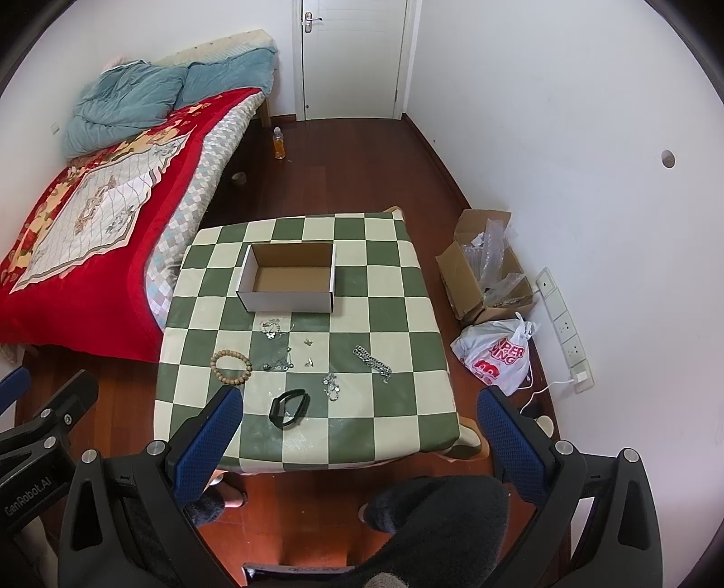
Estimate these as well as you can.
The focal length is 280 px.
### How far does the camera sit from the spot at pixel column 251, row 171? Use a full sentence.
The z-distance from the camera to the spot at pixel column 251, row 171 is 1496 millimeters.

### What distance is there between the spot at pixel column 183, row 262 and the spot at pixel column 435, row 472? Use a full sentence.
A straight line from the spot at pixel column 183, row 262 to the spot at pixel column 435, row 472 would be 924 millimeters long.

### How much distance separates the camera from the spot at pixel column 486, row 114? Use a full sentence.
Looking through the camera, the spot at pixel column 486, row 114 is about 949 millimeters away.

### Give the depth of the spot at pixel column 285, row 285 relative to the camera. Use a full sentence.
The distance between the lens and the spot at pixel column 285, row 285 is 551 millimeters.

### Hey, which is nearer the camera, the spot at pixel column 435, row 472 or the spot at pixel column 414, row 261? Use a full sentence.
Comparing how far the spot at pixel column 435, row 472 and the spot at pixel column 414, row 261 are from the camera, the nearer is the spot at pixel column 414, row 261.

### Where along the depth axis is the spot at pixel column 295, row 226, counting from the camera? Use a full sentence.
The image puts the spot at pixel column 295, row 226 at a depth of 639 millimeters.

